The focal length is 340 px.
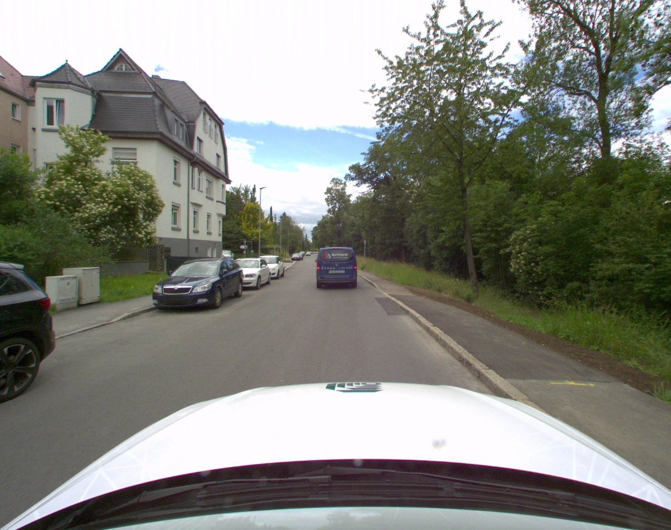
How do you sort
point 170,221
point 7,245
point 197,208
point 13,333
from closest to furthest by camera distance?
point 13,333 → point 7,245 → point 170,221 → point 197,208

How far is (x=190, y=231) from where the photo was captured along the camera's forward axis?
28.2 m

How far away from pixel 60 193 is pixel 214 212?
18146 mm

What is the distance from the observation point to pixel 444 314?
25.6ft

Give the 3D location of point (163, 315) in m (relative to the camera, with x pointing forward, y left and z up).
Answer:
(8.94, 4.43, -1.28)

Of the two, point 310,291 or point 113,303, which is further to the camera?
point 310,291

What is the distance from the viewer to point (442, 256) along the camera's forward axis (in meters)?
26.5

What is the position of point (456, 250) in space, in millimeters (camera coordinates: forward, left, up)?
(27858, -10249, 1247)

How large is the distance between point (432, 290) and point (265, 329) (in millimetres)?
9863

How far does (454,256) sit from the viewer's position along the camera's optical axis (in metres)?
28.0

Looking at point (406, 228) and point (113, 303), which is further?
point (406, 228)

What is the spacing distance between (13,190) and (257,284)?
8.74 m

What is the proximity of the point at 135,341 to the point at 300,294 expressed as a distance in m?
7.40

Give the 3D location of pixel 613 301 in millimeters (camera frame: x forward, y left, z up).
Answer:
(12153, -10365, -1341)

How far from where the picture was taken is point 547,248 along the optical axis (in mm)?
14946

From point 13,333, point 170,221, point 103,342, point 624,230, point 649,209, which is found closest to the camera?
point 13,333

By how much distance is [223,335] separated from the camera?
6.52 meters

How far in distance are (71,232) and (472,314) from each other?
44.2 ft

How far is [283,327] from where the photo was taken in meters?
7.17

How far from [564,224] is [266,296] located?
1380 centimetres

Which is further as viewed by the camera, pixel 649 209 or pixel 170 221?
pixel 170 221

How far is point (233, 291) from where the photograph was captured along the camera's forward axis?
39.8 ft

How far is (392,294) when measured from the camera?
12.7m
